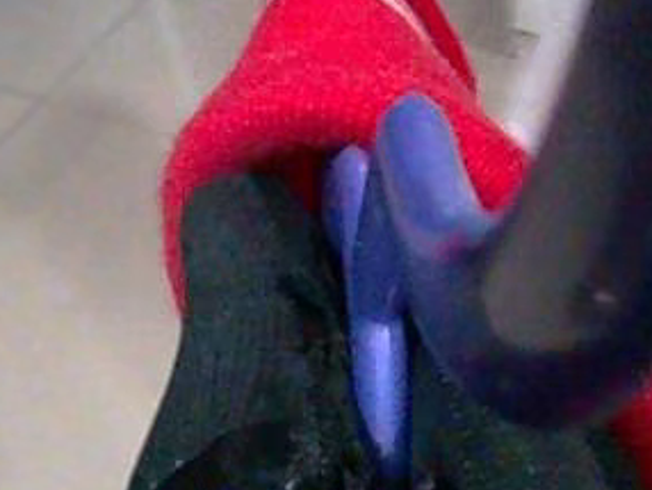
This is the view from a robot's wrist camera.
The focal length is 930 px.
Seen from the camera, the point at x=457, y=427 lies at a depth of 6.5 centimetres.
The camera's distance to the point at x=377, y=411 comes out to 6.8 centimetres.
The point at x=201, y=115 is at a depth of 9.4 centimetres.
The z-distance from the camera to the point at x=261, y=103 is 8.7 centimetres.
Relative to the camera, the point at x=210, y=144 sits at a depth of 9.0 centimetres.
